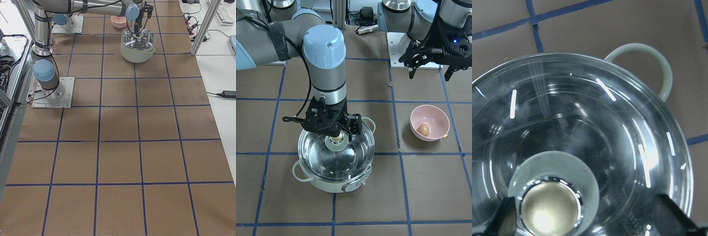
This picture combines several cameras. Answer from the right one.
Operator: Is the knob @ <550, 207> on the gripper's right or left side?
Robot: Left
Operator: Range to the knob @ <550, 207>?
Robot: 5.8 in
